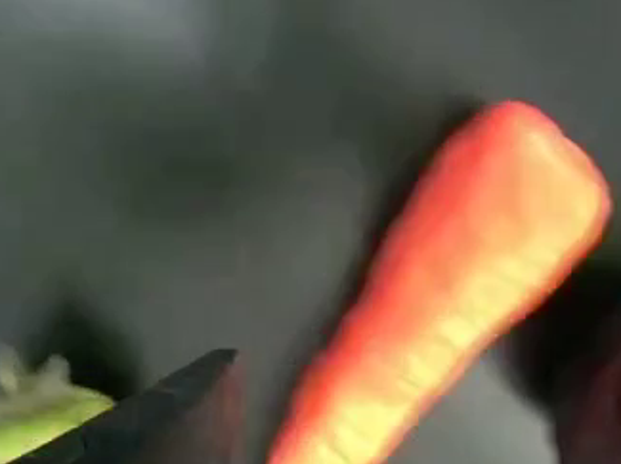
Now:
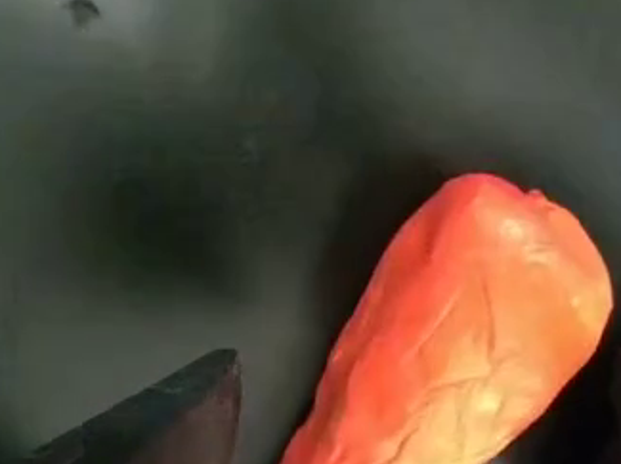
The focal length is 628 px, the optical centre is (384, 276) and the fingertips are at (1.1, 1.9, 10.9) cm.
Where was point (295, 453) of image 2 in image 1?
[353, 318]
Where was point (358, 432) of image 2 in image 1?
[413, 290]
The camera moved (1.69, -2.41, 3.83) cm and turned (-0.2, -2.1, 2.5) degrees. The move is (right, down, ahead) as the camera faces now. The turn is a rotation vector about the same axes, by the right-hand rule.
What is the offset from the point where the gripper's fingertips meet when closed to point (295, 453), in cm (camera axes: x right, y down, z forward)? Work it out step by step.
In image 1: (353, 318)
Lens distortion: small
Without the rotation = (353, 318) rotated by (0.2, 2.1, -2.5) degrees = (378, 317)
Shift in y = 317 - 453 = -136 px
Pixels from centre = 317 - 276 = 41 px
Depth = (focal length · move down - pixels from centre · move ahead) / shift = (628 · (-2.41) - 41 · 3.83) / (-136) = (-1513.48 - 157.03) / (-136) = -1670.51 / (-136) = 12.3 cm
Right of the camera = (x - centre x) · depth / focal length = (295 - 384) · 12.3 / 628 = -1.7 cm
Down from the camera = (y - centre y) · depth / focal length = (453 - 276) · 12.3 / 628 = 3.5 cm
From the fingertips = (right, down, depth) - fingertips = (-1.7, 3.5, 12.3) - (1.1, 1.9, 10.9) = (-2.8, 1.6, 1.4) cm
Would the fingertips close on that exact spot? no
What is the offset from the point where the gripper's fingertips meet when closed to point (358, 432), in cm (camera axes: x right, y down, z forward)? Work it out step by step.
In image 1: (413, 290)
Lens distortion: small
Without the rotation = (413, 290) rotated by (0.2, 2.1, -2.5) degrees = (437, 286)
Shift in y = 286 - 432 = -146 px
Pixels from centre = 286 - 276 = 10 px
Depth = (focal length · move down - pixels from centre · move ahead) / shift = (628 · (-2.41) - 10 · 3.83) / (-146) = (-1513.48 - 38.3) / (-146) = -1551.78 / (-146) = 10.6 cm
Right of the camera = (x - centre x) · depth / focal length = (358 - 384) · 10.6 / 628 = -0.4 cm
Down from the camera = (y - centre y) · depth / focal length = (432 - 276) · 10.6 / 628 = 2.6 cm
From the fingertips = (right, down, depth) - fingertips = (-0.4, 2.6, 10.6) - (1.1, 1.9, 10.9) = (-1.5, 0.7, -0.3) cm
Would the fingertips close on that exact spot? yes
